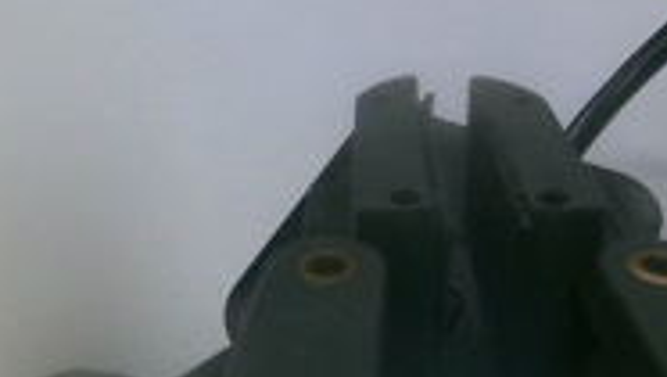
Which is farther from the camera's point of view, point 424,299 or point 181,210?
point 181,210

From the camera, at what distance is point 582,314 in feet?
0.252

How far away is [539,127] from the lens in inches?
3.71

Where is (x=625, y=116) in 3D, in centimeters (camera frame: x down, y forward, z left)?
(-2.1, 22.6, -8.7)

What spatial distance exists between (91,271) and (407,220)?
0.152 metres

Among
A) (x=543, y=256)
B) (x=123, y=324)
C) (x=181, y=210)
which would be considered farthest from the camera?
(x=181, y=210)

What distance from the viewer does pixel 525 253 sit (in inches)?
3.07

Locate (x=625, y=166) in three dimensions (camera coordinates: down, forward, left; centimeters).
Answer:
(-0.6, 21.2, -8.1)

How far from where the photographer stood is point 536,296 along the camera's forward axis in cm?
7.8

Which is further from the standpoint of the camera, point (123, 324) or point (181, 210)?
point (181, 210)

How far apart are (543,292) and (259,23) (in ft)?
0.712

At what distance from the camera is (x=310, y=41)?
26.7 centimetres

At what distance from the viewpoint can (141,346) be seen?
0.194 m

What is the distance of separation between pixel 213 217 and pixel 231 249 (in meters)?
0.013

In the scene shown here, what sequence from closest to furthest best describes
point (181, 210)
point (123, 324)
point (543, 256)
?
point (543, 256)
point (123, 324)
point (181, 210)

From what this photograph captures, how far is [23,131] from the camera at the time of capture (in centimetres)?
25.3

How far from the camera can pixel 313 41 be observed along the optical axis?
0.267m

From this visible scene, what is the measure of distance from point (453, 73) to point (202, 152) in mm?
83

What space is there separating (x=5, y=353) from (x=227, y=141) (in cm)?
8.2

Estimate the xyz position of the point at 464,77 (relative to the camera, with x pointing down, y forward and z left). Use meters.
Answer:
(-0.036, 0.246, -0.042)

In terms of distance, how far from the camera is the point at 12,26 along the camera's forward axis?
294 mm
